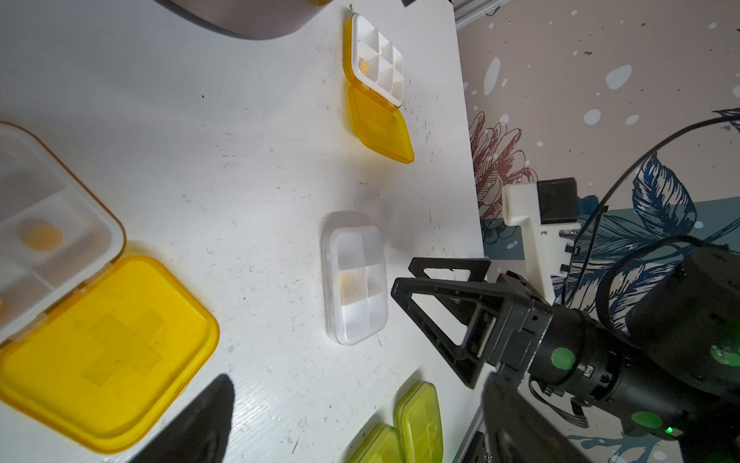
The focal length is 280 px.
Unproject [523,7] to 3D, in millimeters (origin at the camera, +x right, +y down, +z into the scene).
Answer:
(294, -402, 552)

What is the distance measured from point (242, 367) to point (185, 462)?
0.441ft

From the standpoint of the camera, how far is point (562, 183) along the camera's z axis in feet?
0.693

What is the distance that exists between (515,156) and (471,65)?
0.692 feet

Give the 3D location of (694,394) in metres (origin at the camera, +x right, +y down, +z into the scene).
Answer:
(0.206, 0.097, 0.194)

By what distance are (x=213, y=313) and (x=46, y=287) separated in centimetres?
8.0

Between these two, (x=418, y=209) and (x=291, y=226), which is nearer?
(x=291, y=226)

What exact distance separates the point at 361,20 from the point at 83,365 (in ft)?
1.120

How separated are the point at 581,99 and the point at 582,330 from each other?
46.4 centimetres

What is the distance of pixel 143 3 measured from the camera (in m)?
0.156

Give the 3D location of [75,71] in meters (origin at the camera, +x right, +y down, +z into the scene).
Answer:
(-0.147, -0.075, 0.133)

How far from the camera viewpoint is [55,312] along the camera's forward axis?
0.119 metres

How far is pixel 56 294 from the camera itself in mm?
116

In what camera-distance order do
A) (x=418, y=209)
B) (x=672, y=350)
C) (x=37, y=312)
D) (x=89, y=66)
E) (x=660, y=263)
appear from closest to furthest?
(x=37, y=312)
(x=89, y=66)
(x=672, y=350)
(x=418, y=209)
(x=660, y=263)

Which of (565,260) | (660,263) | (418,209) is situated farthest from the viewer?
(660,263)

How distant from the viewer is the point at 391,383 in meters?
0.327

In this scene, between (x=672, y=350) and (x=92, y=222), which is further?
(x=672, y=350)

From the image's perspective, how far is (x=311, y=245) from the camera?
9.69 inches

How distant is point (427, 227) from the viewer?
0.418m

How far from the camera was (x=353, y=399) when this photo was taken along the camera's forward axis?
10.84 inches

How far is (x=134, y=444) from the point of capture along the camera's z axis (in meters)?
0.136

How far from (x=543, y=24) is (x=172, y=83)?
0.637 meters

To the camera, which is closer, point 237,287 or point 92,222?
point 92,222
